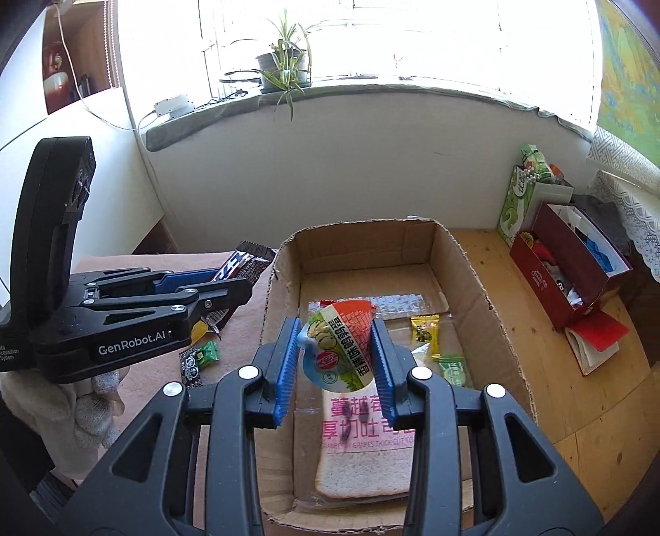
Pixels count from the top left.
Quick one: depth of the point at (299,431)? ~0.165 meters
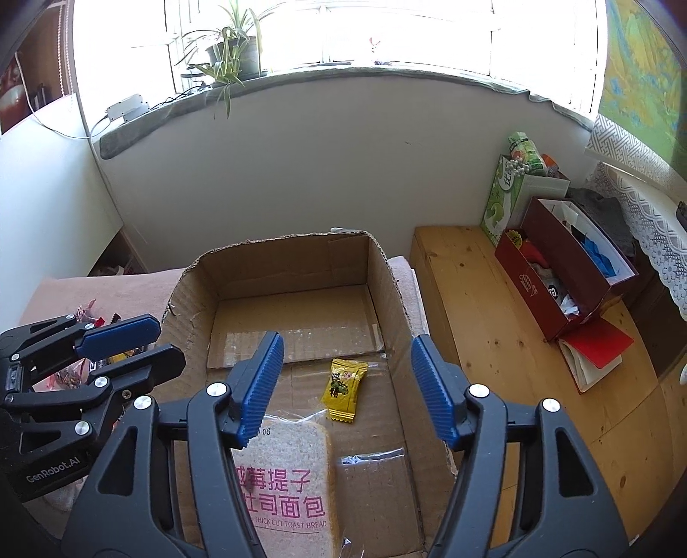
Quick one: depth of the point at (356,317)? ~0.227 meters
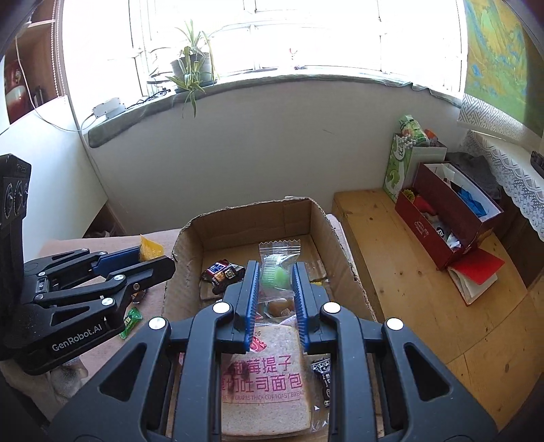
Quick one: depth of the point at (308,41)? ~0.948 meters
